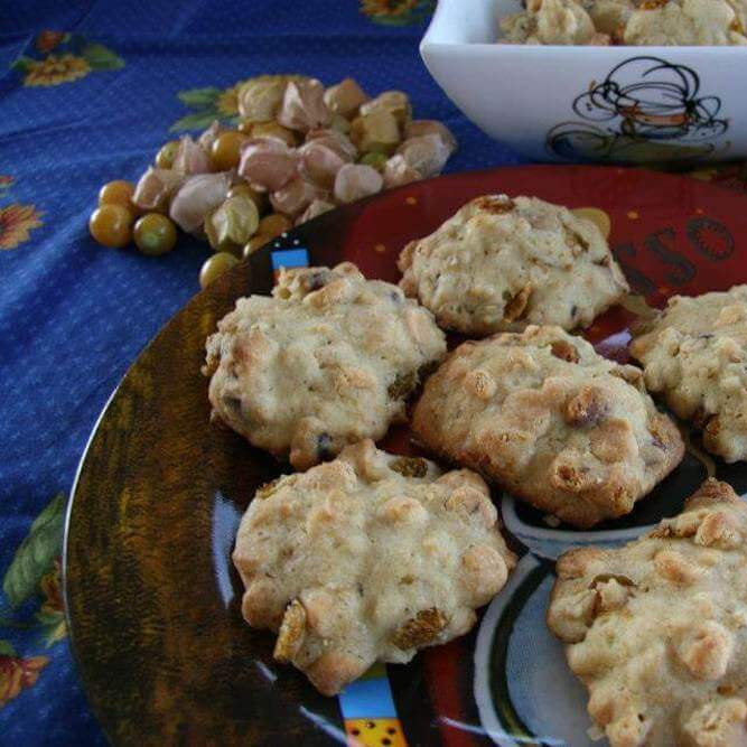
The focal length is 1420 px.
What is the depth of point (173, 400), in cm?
46.9
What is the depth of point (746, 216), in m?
0.533
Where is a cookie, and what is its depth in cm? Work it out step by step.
Position in the image: (367, 561)
Endpoints: (242, 599), (497, 528)
Size in the image = √((497 − 242)² + (599 − 528)²) = 265 px
Real size ≈ 7.9 cm
Distance = focal length × real size / size in the image = 1420 × 7.9 / 265 = 42.3 cm
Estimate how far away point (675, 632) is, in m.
0.403
